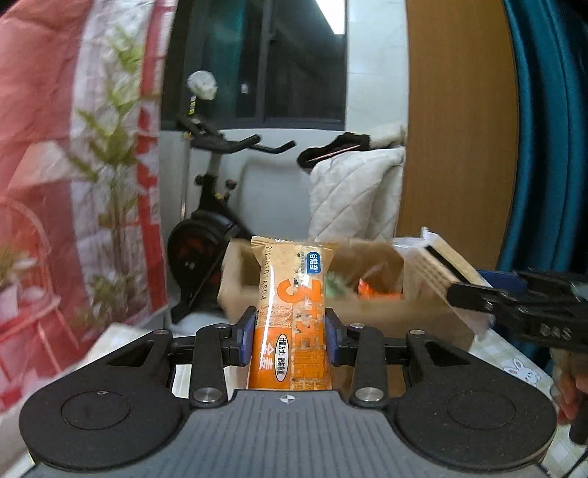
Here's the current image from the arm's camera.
Taking depth into account, the spot at pixel <445, 167> and the spot at pixel <294, 38> are 128.6 centimetres apart.
Taking depth into account, the spot at pixel <413, 439> and the spot at pixel <151, 125> are 113.3 centimetres apart.
Taking depth into account, the spot at pixel <307, 250> and the spot at pixel <497, 154> are 66.6 centimetres apart.
Seen from the camera, the spot at pixel <307, 250> lies at a depth of 16.6 centimetres.
The camera is separated from the spot at pixel <445, 167> by 58.5 centimetres.
The spot at pixel <290, 32> is at a depth of 126.2 centimetres.
